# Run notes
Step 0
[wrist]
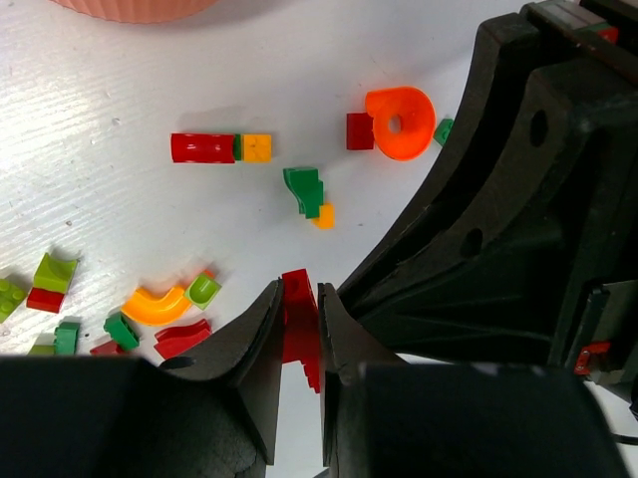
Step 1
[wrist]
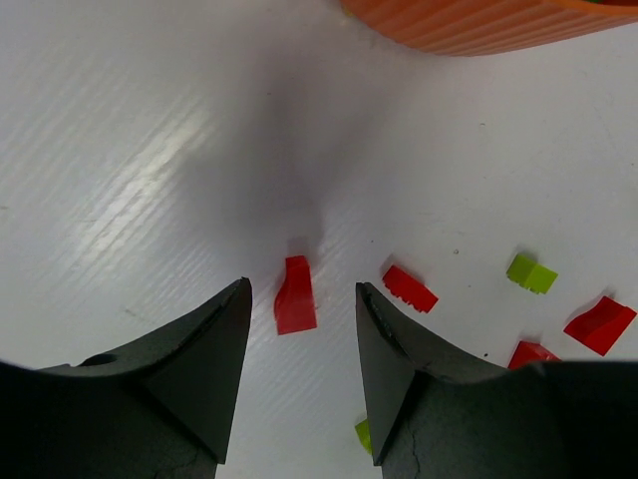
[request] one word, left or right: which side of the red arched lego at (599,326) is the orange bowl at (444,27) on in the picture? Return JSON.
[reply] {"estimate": "left"}
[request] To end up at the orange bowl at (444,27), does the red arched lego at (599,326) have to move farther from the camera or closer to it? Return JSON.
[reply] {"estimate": "closer"}
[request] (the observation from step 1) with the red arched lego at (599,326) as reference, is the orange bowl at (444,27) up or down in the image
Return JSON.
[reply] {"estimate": "up"}
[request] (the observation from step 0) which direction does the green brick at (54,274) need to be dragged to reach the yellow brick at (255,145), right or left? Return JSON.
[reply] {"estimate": "right"}
